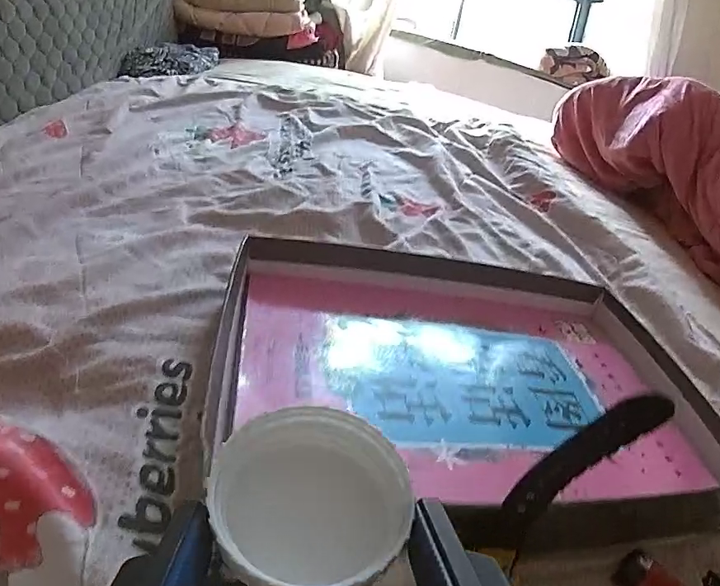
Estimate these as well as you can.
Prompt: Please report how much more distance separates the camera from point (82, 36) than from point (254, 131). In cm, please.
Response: 24.3 centimetres

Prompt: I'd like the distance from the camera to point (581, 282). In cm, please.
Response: 40.2 centimetres

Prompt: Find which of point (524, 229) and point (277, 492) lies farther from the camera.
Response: point (524, 229)

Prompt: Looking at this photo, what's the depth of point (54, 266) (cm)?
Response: 30.5 centimetres

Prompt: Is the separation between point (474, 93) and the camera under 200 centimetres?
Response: no

